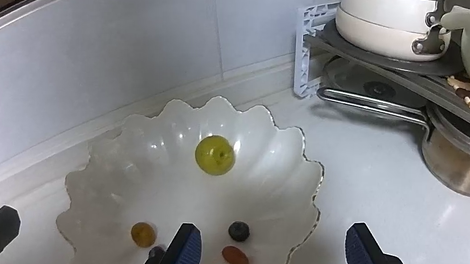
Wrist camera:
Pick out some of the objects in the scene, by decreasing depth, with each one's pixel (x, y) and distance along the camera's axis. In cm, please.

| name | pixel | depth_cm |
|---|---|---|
| green fruit | [214, 155] | 34.4 |
| white pot | [390, 42] | 32.9 |
| blueberry | [238, 231] | 29.1 |

